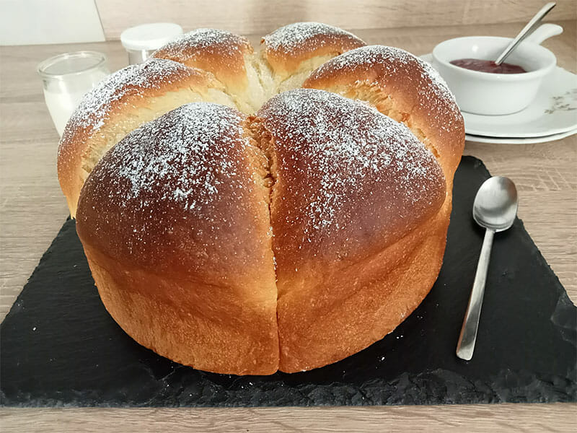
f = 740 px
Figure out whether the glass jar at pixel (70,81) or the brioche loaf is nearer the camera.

The brioche loaf.

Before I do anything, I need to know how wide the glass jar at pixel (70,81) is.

2.5 inches.

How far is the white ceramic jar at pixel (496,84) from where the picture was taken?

23.3 inches.

